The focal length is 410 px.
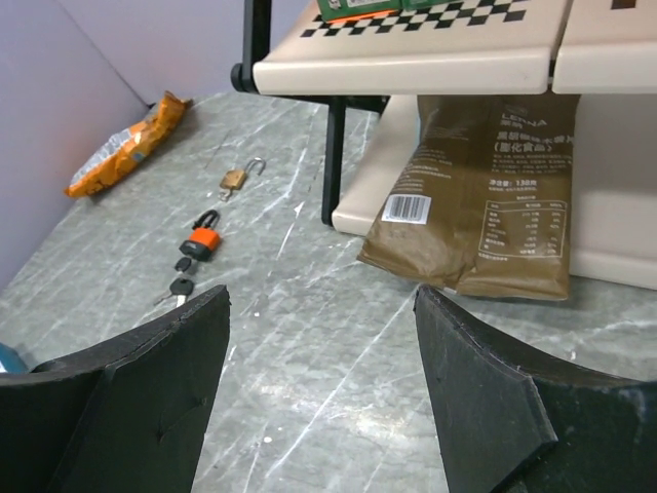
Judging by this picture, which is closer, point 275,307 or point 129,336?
point 129,336

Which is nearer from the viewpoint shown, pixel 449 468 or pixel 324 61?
pixel 449 468

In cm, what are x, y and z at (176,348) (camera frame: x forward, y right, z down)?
(9.9, -4.0, 2.6)

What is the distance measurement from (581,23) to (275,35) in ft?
1.822

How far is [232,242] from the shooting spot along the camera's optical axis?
568 mm

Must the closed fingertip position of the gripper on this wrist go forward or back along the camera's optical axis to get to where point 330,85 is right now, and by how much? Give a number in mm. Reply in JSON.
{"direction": "forward", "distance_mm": 165}

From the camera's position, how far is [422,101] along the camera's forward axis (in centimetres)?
51.3

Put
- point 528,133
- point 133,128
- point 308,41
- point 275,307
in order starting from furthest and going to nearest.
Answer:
1. point 133,128
2. point 275,307
3. point 528,133
4. point 308,41

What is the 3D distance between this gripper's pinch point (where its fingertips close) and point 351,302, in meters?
0.306

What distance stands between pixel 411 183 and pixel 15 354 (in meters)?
0.599

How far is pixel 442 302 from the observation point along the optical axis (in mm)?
124

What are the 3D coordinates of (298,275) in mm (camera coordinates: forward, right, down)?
(497, -46, 39)

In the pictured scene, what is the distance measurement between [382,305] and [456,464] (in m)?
0.337

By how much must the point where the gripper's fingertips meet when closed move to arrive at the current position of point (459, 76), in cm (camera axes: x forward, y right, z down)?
(11.5, 8.6, -12.9)

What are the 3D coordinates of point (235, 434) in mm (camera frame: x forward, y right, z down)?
(405, -101, 193)

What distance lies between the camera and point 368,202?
1.603ft

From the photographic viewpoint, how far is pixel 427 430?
0.351 m

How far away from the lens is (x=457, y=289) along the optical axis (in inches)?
15.09

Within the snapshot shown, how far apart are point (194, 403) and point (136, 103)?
0.979 metres

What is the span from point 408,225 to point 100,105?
2.501 ft

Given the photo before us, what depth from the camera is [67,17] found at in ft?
2.527

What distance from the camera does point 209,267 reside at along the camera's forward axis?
1.815 feet

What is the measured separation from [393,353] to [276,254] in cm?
20.8

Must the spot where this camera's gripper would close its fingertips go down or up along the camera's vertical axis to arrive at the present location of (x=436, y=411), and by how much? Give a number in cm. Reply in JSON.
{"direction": "down", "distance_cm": 3.1}

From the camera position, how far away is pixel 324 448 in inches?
14.58

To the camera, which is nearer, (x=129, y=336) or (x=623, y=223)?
(x=129, y=336)

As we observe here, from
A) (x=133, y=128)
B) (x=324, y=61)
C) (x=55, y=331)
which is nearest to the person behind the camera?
(x=324, y=61)
